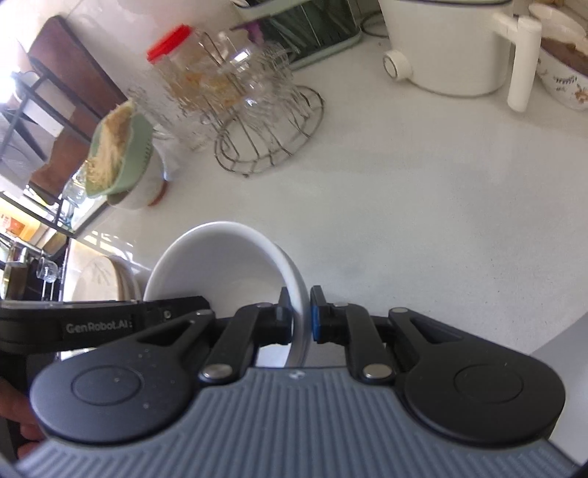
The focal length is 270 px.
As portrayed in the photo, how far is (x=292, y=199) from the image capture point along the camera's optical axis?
29.5cm

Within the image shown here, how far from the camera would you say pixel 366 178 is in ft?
0.886

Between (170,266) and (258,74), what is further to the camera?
(258,74)

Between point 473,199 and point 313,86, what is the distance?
0.908 feet

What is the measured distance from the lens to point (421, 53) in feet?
0.784

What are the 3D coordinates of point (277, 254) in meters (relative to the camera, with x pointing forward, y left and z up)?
(0.125, 0.010, -0.014)

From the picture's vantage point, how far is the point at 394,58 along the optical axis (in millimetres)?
267

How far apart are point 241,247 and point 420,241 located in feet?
0.512

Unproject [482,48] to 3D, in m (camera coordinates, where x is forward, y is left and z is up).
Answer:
(0.189, -0.193, 0.185)

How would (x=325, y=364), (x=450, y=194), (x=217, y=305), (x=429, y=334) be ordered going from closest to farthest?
1. (x=429, y=334)
2. (x=217, y=305)
3. (x=325, y=364)
4. (x=450, y=194)

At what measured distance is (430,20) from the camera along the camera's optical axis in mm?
188

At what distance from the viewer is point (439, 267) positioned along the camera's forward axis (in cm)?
20.6

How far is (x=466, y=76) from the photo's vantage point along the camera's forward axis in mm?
231

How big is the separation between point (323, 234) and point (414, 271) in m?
0.094

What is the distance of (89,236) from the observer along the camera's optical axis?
47.5 centimetres

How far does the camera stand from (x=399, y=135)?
276 mm

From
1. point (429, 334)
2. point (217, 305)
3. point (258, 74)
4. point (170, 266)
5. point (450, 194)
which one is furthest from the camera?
point (258, 74)

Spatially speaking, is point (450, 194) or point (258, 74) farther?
point (258, 74)

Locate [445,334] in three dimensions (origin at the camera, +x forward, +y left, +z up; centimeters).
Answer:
(6.9, -4.5, -3.4)

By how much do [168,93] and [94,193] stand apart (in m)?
0.190

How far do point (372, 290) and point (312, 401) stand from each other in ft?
0.615

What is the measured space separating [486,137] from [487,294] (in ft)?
0.552

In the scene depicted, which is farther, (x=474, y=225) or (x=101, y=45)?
(x=101, y=45)
